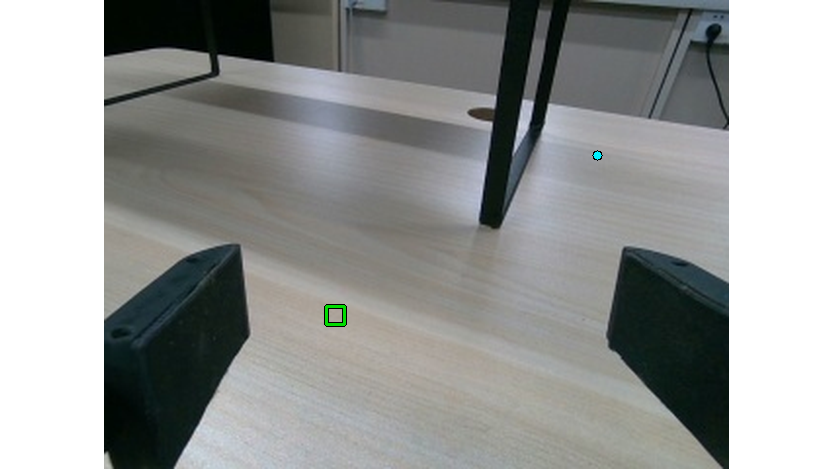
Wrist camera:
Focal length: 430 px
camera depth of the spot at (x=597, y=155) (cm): 35.4
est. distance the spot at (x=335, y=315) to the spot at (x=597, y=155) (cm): 27.5
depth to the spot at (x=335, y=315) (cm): 16.9
